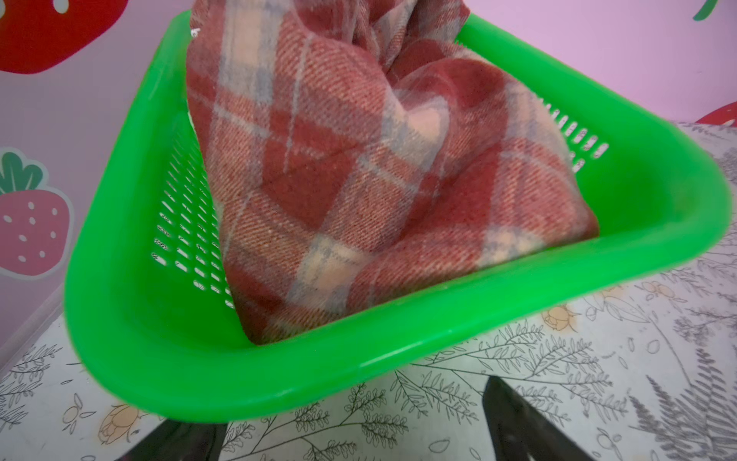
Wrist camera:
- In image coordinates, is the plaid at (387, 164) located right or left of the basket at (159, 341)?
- right
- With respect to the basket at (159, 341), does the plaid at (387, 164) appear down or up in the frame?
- up
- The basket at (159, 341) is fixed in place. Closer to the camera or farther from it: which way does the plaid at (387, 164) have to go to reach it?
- closer
